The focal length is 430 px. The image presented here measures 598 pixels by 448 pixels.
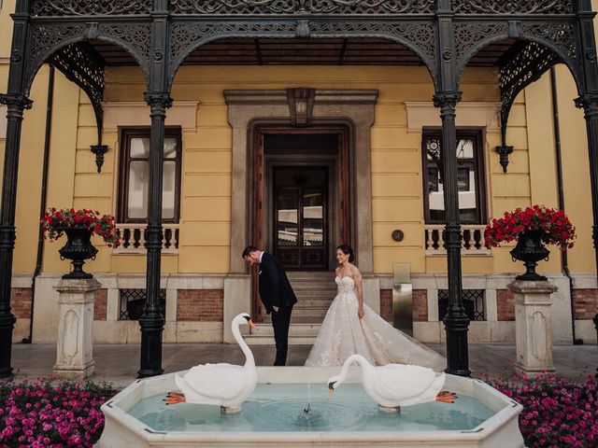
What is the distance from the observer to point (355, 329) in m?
6.41

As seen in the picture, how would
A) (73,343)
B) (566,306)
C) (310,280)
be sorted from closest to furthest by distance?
(73,343)
(566,306)
(310,280)

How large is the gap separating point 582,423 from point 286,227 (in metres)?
9.98

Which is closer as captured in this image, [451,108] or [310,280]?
[451,108]

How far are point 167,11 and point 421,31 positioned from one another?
368 cm

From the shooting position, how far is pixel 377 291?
8383 mm

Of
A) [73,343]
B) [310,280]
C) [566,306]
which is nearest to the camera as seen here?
[73,343]

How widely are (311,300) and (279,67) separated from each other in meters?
5.16

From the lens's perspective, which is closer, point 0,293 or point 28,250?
point 0,293

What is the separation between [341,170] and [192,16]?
4.36m

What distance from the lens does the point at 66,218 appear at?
19.0 ft

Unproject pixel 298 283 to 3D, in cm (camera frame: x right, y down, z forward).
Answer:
(-1, 153, 1116)

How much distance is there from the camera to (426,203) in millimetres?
8938

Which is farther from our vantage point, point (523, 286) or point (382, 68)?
point (382, 68)

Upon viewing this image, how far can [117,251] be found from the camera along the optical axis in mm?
8609

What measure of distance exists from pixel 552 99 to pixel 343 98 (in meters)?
4.26

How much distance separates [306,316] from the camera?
9.26m

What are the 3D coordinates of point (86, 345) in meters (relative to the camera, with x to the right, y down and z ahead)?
(-2.89, 1.66, 5.89)

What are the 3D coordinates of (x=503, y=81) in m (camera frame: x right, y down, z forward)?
(4.16, -2.90, 8.83)

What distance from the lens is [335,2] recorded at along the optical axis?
6.34 metres

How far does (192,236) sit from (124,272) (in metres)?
1.48

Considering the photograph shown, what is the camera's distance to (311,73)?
353 inches

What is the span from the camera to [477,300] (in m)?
8.69
